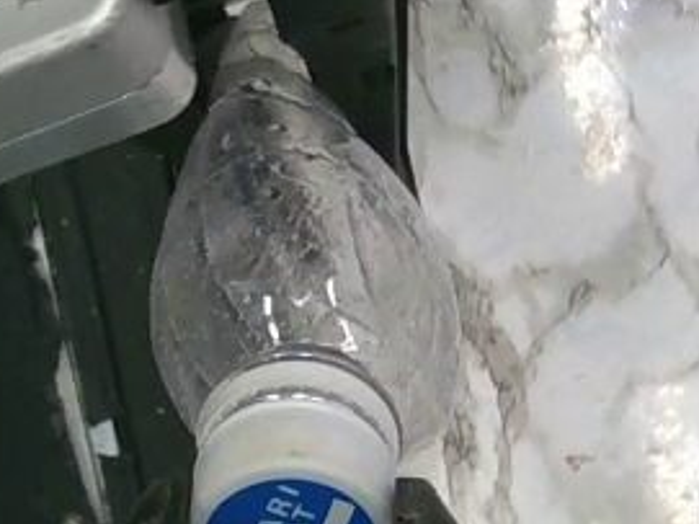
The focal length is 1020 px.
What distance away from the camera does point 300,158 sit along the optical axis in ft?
0.60

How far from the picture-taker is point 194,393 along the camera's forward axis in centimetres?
17.0

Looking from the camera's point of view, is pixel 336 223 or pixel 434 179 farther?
pixel 434 179

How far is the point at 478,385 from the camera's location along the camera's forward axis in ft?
1.39

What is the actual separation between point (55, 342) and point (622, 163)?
0.834 feet

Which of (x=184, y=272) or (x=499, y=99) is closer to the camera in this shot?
(x=184, y=272)

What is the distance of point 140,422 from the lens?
0.44 metres

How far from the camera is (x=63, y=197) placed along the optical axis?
0.45 meters

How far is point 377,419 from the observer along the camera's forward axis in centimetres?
14.3

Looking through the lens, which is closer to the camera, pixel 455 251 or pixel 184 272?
pixel 184 272

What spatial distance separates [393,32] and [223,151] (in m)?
0.04

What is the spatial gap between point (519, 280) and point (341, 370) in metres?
0.28

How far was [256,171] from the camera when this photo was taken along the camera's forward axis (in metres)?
0.18

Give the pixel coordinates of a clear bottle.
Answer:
(282, 272)

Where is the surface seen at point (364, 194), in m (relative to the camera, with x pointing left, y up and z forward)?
(-0.003, 0.011, 0.182)

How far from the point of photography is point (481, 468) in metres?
0.42

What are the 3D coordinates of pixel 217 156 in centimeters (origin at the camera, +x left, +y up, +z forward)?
(2.4, 1.9, 19.0)

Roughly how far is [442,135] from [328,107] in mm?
228
